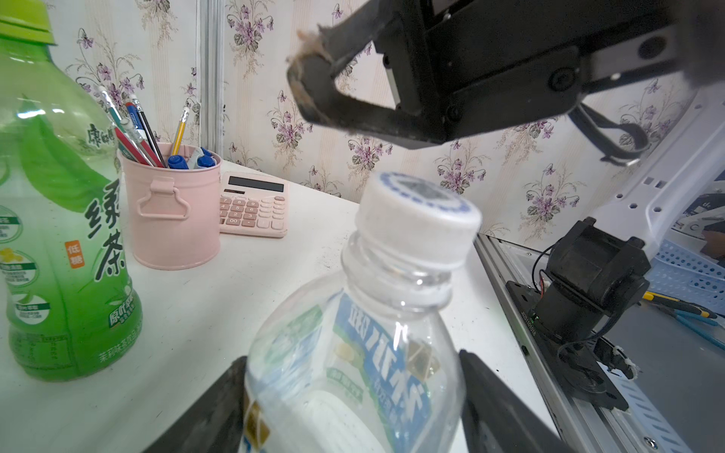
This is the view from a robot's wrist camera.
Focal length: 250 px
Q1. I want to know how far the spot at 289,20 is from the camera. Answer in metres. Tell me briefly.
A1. It's 0.586 m away.

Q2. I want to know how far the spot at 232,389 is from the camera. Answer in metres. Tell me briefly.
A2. It's 0.081 m away.

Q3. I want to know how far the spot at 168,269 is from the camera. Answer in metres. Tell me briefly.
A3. It's 0.290 m away.

